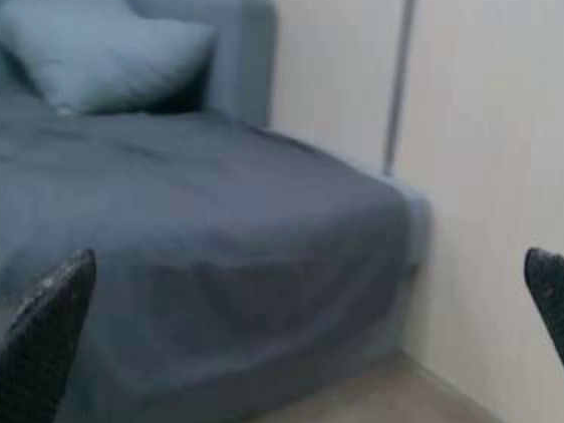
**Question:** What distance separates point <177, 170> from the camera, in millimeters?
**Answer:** roughly 882 mm

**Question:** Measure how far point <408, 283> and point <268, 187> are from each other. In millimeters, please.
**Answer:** roughly 399 mm

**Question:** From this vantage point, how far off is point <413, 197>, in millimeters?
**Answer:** roughly 1051 mm

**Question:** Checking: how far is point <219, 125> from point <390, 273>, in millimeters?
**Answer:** roughly 543 mm

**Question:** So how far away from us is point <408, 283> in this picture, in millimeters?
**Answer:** roughly 1100 mm

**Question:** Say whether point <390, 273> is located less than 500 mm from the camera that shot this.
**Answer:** nope

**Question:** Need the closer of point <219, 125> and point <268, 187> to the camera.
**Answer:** point <268, 187>

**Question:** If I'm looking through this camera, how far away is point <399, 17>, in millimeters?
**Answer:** roughly 1051 mm

